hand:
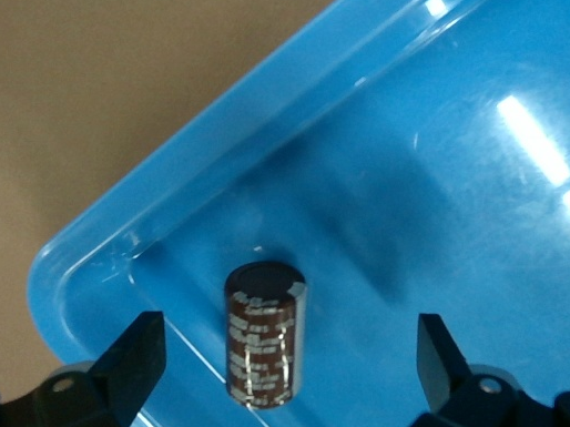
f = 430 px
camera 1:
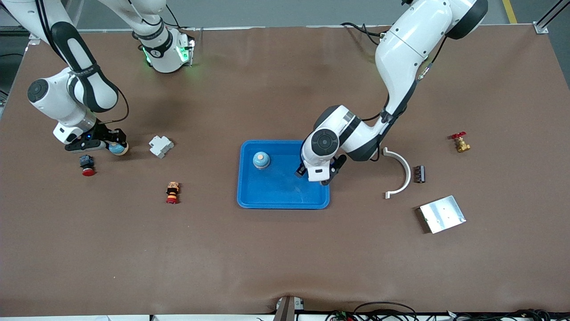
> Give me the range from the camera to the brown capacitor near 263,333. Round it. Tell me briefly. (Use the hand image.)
Around 15 cm.
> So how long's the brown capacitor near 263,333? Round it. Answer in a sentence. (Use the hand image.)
My estimate is 5 cm.
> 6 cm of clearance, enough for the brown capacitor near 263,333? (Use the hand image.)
Yes
